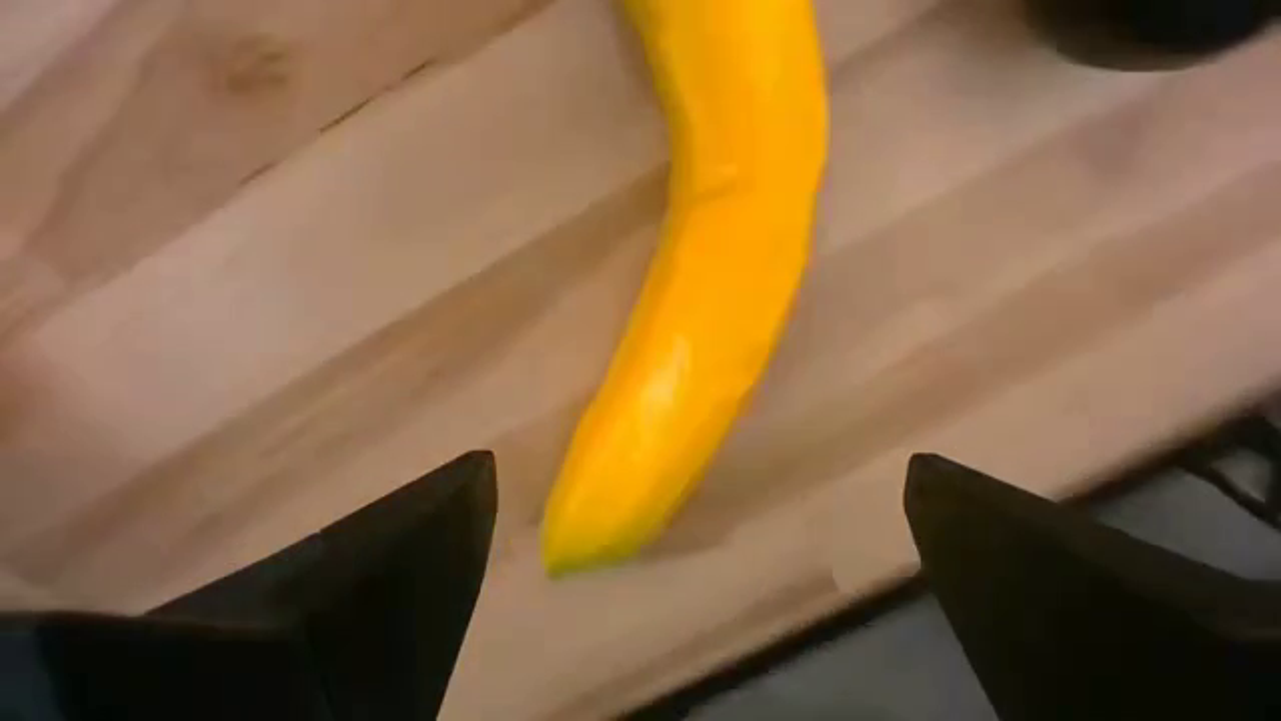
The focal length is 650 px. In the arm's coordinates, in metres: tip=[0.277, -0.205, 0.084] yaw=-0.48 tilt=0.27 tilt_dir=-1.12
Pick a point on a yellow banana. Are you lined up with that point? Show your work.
Yellow banana: at (701, 279)
Going straight down, the gripper lands at: (648, 356)
Error right in the image ~ 0.012 m
Error up in the image ~ 0.019 m
Image right, in the arm's axes = (cos(yaw), sin(yaw)) = (cos(-0.48), sin(-0.48)) = (0.887, -0.462)
Image up, in the arm's axes = (-sin(yaw), cos(yaw)) = (0.462, 0.887)
Move = error right * image right + error up * image up = 0.012 * (0.887, -0.462) + 0.019 * (0.462, 0.887) = (0.019, 0.011) m
Target = tip + move = (0.277, -0.205) + (0.019, 0.011) = (0.296, -0.194) m
Distance to move = sqrt(0.019**2 + 0.011**2) = 0.022 m
Lined up (within 0.02 m)? 0.022 >= 0.02, so no
